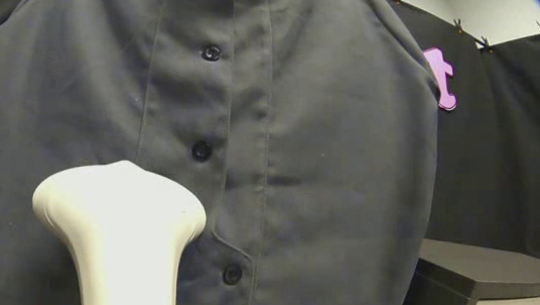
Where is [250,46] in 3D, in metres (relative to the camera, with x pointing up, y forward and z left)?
(0.113, 0.301, 0.010)

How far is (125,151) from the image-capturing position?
0.808 ft

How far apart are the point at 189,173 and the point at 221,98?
7.7 centimetres

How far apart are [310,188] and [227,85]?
0.119m

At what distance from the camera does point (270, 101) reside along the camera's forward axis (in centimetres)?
28.9

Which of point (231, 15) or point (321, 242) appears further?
point (231, 15)

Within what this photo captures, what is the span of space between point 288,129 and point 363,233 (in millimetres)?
118

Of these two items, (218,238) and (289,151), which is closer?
(218,238)

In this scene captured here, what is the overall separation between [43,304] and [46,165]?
0.135 m

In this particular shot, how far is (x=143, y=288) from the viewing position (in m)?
0.108

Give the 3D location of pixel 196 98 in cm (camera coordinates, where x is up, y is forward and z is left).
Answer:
(5.2, 27.0, 5.8)

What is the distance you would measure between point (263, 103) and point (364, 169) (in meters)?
0.109

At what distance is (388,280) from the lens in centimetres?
26.2

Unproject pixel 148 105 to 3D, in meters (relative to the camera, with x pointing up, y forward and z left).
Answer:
(0.047, 0.262, 0.098)

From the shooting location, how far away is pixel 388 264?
267mm

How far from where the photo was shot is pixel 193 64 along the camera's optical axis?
0.915ft

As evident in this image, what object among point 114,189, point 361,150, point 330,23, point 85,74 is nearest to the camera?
point 114,189

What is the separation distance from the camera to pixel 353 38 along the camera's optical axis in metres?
0.336

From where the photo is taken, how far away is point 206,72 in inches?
10.96

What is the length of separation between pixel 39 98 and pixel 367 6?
1.277ft

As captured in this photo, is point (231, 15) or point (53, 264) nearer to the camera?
point (53, 264)

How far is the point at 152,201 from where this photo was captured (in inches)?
5.60

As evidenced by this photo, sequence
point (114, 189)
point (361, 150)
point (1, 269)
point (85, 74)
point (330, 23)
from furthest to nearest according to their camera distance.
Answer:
1. point (330, 23)
2. point (361, 150)
3. point (85, 74)
4. point (1, 269)
5. point (114, 189)
